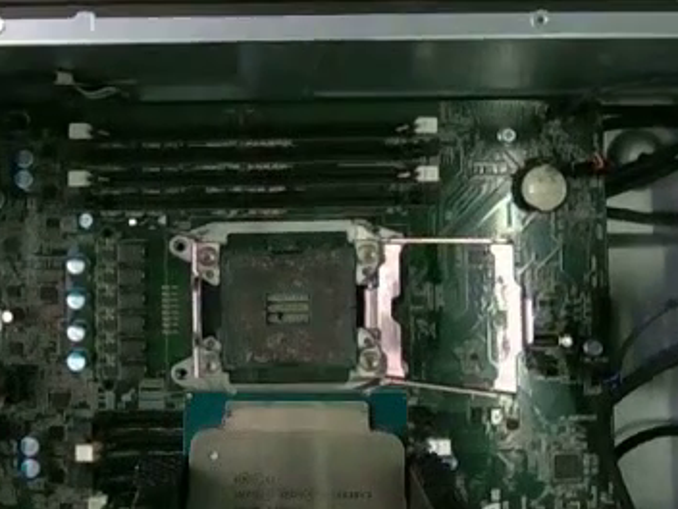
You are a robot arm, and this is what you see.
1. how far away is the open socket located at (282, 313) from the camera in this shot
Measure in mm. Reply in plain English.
Depth: 338 millimeters.
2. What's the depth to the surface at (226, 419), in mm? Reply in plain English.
Approximately 153 millimeters.
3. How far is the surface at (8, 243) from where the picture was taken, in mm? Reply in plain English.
Roughly 324 millimeters.
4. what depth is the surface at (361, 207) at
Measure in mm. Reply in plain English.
The surface at (361, 207) sits about 342 millimeters away.
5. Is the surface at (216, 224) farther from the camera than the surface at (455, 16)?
Yes
